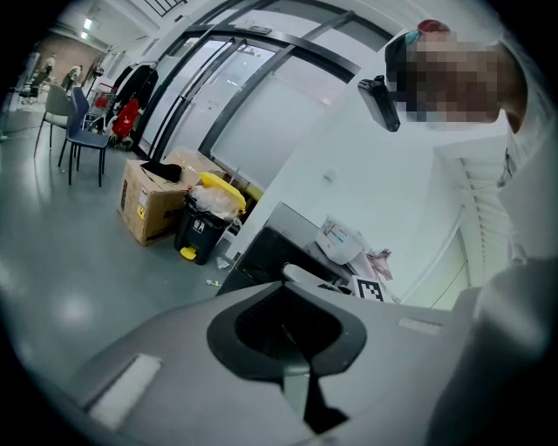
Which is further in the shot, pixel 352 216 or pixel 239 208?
pixel 352 216

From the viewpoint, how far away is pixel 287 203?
3.696ft

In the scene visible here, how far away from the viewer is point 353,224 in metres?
1.123

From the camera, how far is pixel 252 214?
114.3 centimetres

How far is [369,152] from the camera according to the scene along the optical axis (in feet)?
3.170

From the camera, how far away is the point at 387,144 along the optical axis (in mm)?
923

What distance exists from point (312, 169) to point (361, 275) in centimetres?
92.9

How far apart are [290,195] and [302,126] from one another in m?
0.831

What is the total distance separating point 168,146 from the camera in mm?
1398

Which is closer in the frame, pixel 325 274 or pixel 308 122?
pixel 325 274

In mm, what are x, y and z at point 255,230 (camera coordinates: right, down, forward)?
(-220, 93, 1173)

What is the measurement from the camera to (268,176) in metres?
1.402

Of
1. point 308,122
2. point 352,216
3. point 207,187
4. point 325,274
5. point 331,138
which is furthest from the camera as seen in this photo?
point 308,122

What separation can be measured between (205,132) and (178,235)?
1.274 meters

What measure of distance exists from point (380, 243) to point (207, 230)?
1.566m

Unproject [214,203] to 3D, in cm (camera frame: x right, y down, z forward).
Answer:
(-42.5, -10.9, 80.2)

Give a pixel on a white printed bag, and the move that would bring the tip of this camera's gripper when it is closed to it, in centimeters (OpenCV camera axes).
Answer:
[342,245], offset (14.4, 0.8, 19.3)

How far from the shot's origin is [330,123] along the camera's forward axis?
3.077 ft
